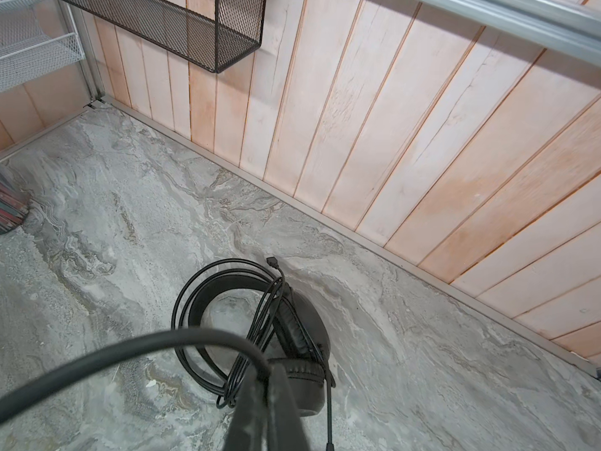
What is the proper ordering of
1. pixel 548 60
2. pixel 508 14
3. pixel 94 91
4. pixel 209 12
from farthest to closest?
pixel 94 91 → pixel 209 12 → pixel 548 60 → pixel 508 14

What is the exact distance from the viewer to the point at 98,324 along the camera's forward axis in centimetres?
37.3

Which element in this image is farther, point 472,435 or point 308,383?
point 472,435

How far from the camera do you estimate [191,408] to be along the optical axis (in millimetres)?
355

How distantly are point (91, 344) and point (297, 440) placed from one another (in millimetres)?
425

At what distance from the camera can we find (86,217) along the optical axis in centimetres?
45.3

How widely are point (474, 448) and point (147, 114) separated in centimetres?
84.6

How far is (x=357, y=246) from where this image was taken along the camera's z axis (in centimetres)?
56.9

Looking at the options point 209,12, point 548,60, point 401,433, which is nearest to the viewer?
point 548,60

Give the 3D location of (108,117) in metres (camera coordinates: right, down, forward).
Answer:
(-0.444, -0.233, 0.595)

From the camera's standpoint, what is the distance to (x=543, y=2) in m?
0.289

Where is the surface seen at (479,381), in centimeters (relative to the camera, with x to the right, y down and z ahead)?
(27.1, 22.4, 48.4)

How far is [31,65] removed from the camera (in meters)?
0.409

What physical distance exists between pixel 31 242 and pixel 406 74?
61.9 cm

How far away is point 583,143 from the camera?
15.17 inches

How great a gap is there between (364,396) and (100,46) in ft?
2.712

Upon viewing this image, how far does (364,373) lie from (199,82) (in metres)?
0.566

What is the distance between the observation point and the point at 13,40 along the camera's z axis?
0.455m

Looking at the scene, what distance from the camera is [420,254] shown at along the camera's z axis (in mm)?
587

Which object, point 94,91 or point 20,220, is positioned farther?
point 94,91

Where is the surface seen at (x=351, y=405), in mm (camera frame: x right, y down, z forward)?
(67, 234, 412)

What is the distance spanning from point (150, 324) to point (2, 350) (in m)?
0.185

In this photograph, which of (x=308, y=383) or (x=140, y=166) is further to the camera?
(x=140, y=166)
